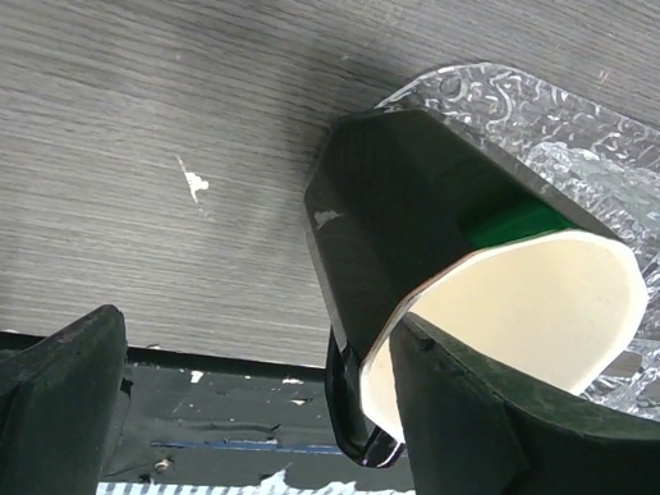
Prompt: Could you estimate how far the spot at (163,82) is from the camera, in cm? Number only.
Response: 20.3

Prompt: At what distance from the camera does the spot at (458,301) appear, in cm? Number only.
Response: 18.7

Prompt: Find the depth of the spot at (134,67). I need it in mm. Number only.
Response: 197

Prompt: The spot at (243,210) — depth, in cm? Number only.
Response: 24.6

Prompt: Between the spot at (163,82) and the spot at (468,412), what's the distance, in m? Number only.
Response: 0.164

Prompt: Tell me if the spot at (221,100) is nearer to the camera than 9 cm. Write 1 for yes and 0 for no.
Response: 0

